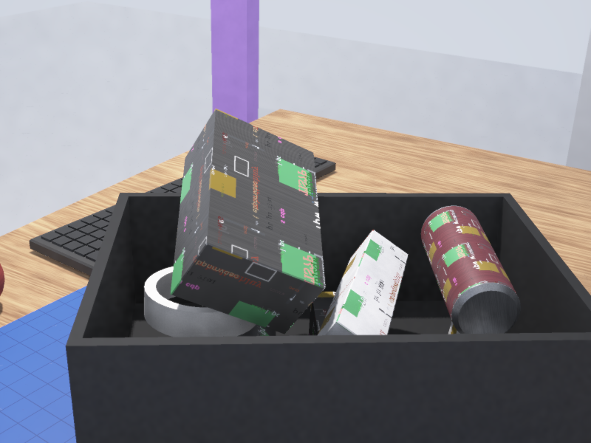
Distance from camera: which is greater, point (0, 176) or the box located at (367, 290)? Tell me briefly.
Point (0, 176) is further.

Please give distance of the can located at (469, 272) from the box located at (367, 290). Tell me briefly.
I get 0.08 m.

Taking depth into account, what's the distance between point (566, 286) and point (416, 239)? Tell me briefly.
My estimate is 0.19 m.

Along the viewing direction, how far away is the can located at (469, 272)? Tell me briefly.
0.61 m from the camera.

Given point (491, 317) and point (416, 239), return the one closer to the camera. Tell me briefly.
That would be point (491, 317).

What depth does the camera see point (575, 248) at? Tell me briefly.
That's 0.95 m.

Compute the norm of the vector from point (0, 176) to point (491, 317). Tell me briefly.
2.70 m

